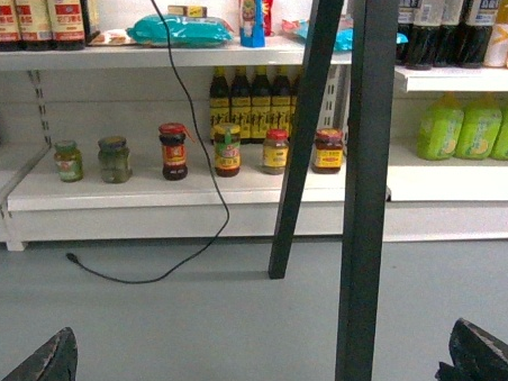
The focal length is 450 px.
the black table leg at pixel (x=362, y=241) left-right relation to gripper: Right
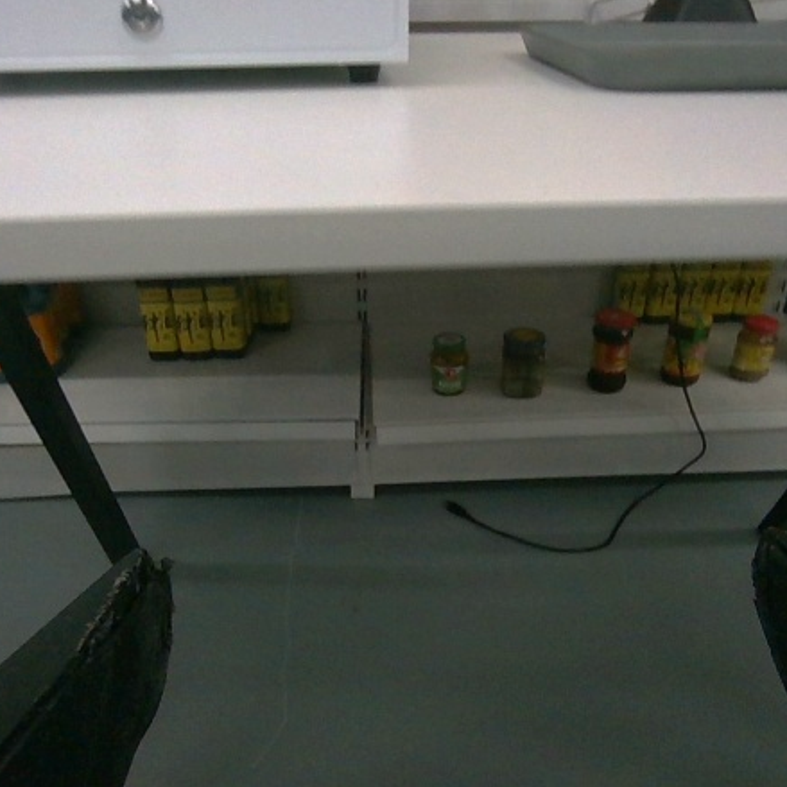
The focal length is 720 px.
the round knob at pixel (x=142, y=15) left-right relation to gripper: Left
